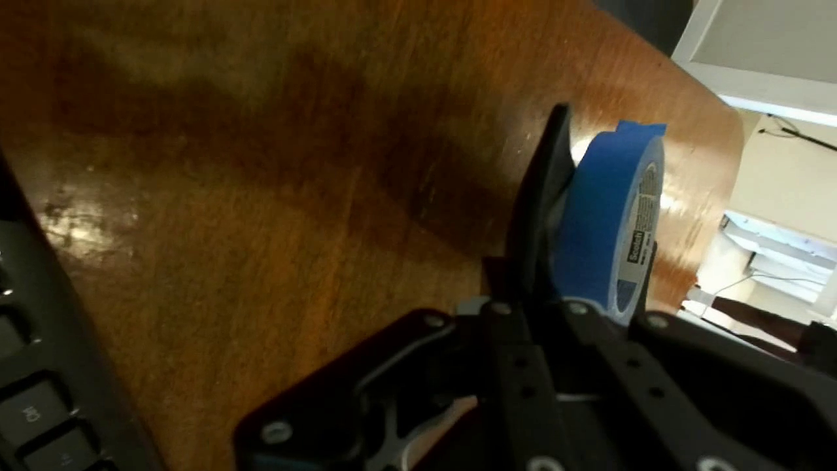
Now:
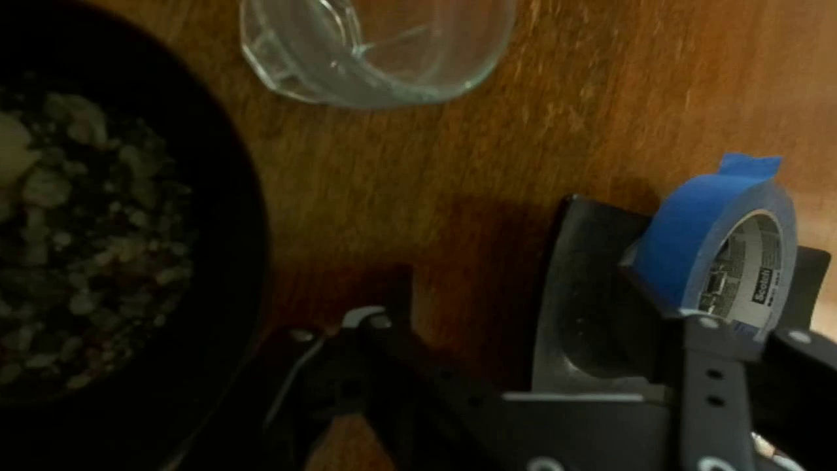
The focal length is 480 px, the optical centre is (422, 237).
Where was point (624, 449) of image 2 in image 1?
on the gripper
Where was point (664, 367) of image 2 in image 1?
on the gripper
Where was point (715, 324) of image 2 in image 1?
on the gripper
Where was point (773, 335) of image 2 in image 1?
on the gripper
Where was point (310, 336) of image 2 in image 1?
on the gripper
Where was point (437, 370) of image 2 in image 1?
on the gripper
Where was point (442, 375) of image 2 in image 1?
on the gripper
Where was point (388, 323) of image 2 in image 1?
on the gripper
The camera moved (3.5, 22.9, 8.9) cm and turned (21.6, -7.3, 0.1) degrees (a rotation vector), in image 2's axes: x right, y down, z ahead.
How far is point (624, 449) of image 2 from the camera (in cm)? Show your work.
Same point in image 1: it moves with the camera, so can't triangulate
Estimated depth ≈ 8.3 cm
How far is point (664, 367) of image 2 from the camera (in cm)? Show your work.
Same point in image 1: it moves with the camera, so can't triangulate
Estimated depth ≈ 13.0 cm
